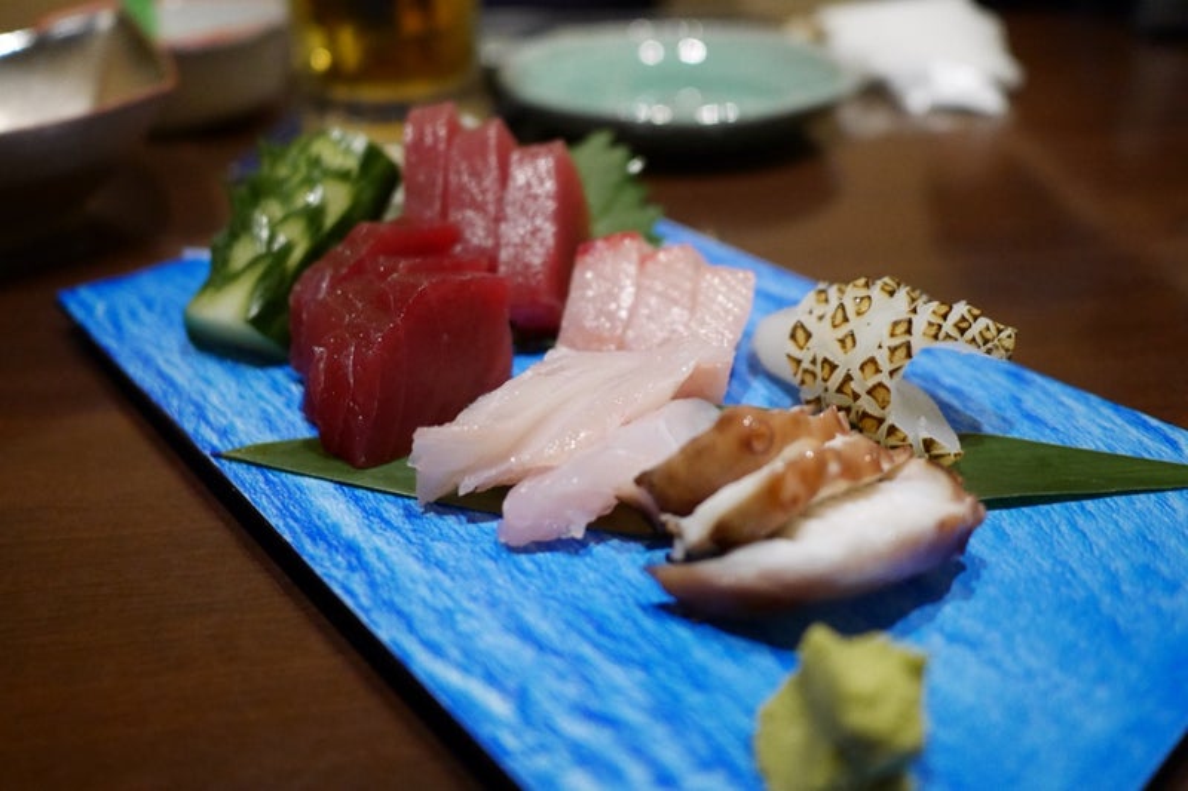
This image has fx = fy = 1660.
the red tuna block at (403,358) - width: 3.9 cm
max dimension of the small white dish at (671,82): 13.6 cm
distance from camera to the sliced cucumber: 43.0 cm
